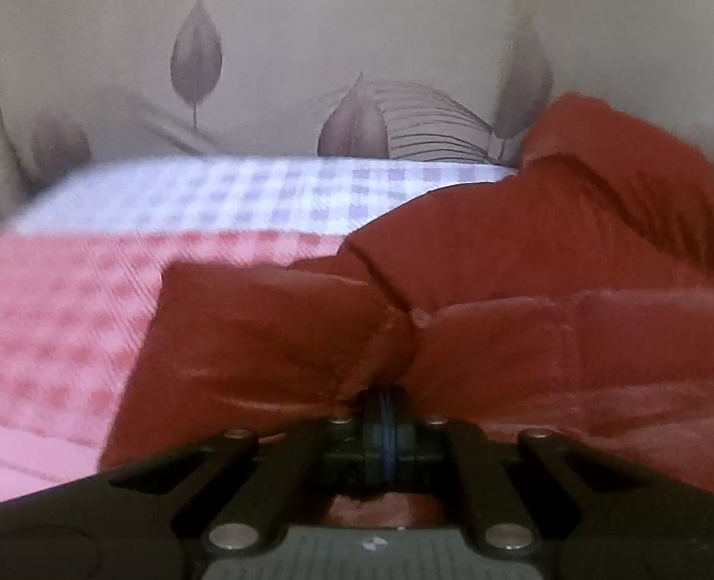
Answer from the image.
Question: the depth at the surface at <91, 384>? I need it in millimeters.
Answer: Approx. 191mm.

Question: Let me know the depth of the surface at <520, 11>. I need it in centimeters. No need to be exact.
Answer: Approx. 25cm.

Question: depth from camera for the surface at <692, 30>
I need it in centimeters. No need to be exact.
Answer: Approx. 22cm.

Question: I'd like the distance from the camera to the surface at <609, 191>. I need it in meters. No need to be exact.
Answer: Approx. 0.21m.

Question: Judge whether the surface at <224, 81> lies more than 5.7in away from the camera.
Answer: Yes.

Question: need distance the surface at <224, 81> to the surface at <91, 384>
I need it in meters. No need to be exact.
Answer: Approx. 0.27m.

